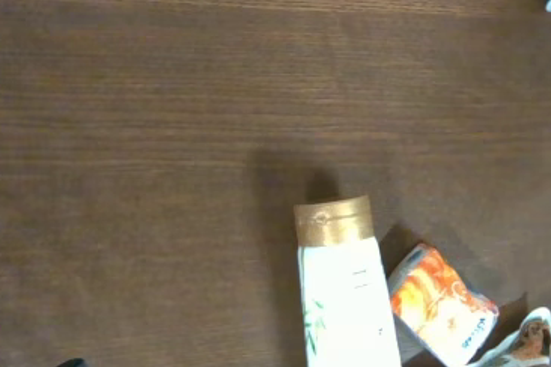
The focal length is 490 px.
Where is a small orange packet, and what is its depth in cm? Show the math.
Position in the image: (450, 316)
Endpoints: (398, 267), (481, 345)
Apparent span = sqrt((481 - 398)^2 + (345 - 267)^2) = 114 px
Physical span: about 7.9 cm
Distance from the camera = focal length * physical span / apparent span = 490 * 7.9 / 114 = 34.0 cm
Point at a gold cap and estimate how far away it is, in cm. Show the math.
Position in the image: (333, 223)
Endpoints: (297, 227), (370, 217)
Apparent span = sqrt((370 - 297)^2 + (227 - 217)^2) = 74 px
Physical span: about 4.4 cm
Distance from the camera = focal length * physical span / apparent span = 490 * 4.4 / 74 = 29.1 cm
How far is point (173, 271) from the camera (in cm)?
31.2
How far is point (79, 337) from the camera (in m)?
0.300
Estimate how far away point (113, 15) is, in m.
0.300
